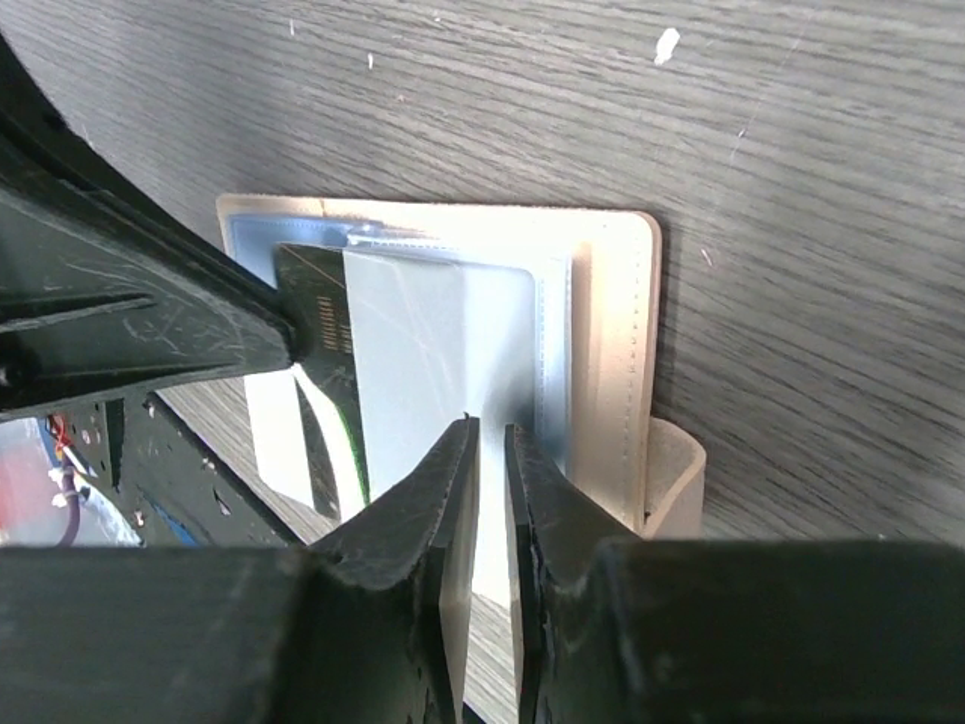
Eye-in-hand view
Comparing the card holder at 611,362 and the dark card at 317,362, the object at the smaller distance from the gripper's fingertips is the card holder.
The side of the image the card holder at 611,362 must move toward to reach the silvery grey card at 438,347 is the left.
